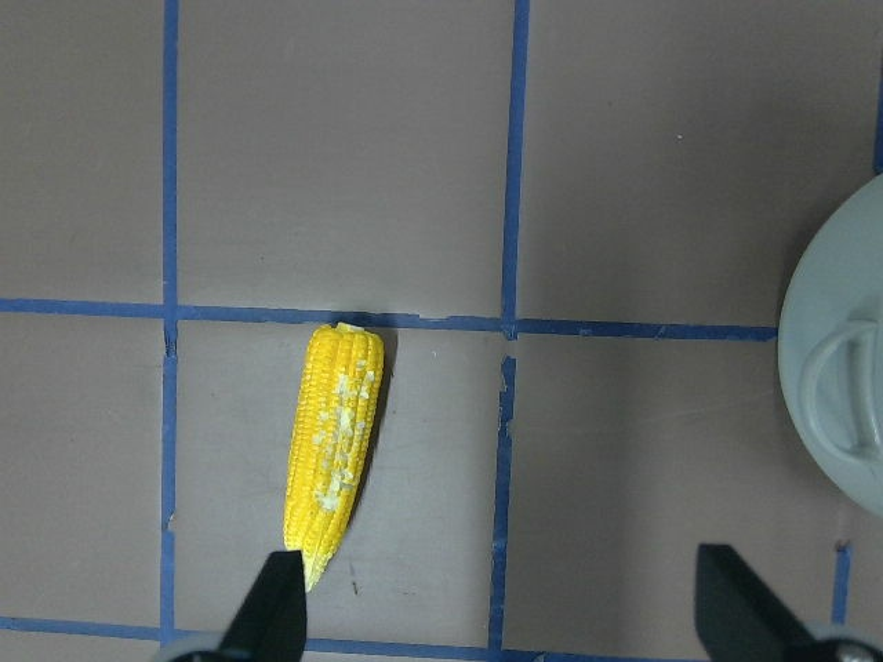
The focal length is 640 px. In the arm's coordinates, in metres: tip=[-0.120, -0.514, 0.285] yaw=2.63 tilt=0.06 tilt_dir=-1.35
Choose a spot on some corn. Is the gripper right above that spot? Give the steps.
Corn: pixel (345, 355)
Going straight down, the gripper lands at: (480, 391)
Offset right in the picture: about -0.086 m
Offset up in the picture: about 0.030 m
Picture right, in the arm's axes = (cos(yaw), sin(yaw)) = (cos(2.63), sin(2.63)) = (-0.872, 0.490)
Picture up, in the arm's axes = (-sin(yaw), cos(yaw)) = (-0.490, -0.872)
Move = offset right * picture right + offset up * picture up = -0.086 * (-0.872, 0.490) + 0.030 * (-0.490, -0.872) = (0.060, -0.068) m
New position = tip + move = (-0.120, -0.514) + (0.060, -0.068) = (-0.060, -0.582) m
Length of the move = sqrt(0.060^2 + (-0.068)^2) = 0.091 m
Lined up (within 0.02 m)? 0.091 >= 0.02, so no
